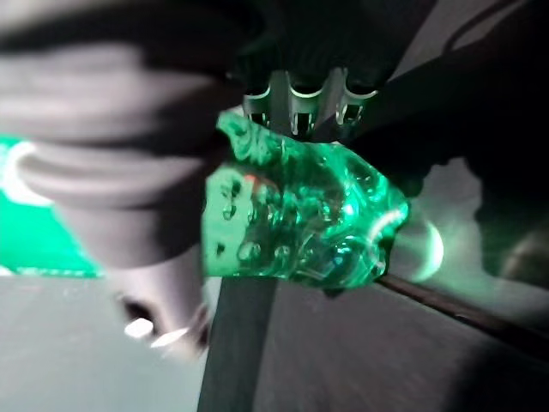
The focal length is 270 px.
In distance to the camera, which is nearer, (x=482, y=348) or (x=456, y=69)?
(x=482, y=348)

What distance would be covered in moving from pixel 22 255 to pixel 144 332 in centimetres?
3.6

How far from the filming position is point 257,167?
3.49 inches

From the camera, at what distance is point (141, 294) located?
0.07 m

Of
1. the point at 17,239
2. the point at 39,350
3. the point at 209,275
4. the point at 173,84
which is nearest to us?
the point at 173,84

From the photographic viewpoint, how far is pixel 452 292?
0.10m

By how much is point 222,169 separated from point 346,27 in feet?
0.16

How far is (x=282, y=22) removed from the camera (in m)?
0.07

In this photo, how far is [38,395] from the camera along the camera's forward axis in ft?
0.91

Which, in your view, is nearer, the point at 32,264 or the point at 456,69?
the point at 32,264

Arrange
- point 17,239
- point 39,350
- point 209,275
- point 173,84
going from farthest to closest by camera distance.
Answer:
point 39,350 > point 209,275 > point 17,239 > point 173,84

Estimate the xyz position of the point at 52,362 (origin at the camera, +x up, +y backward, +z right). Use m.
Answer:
(-0.151, -0.284, -0.219)

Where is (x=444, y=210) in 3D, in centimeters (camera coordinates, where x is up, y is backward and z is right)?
(0.3, -10.4, 7.0)

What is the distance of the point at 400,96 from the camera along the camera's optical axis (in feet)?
0.43

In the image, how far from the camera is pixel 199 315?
0.263 ft

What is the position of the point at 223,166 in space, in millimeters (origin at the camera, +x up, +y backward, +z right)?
(16, -82, -12)

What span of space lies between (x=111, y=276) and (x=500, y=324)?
0.364ft

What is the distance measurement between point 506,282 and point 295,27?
96 mm

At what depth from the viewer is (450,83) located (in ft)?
0.36

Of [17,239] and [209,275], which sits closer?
[17,239]

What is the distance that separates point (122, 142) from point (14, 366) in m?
0.35

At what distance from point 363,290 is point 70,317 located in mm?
311

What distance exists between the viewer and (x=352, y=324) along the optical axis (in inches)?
4.98
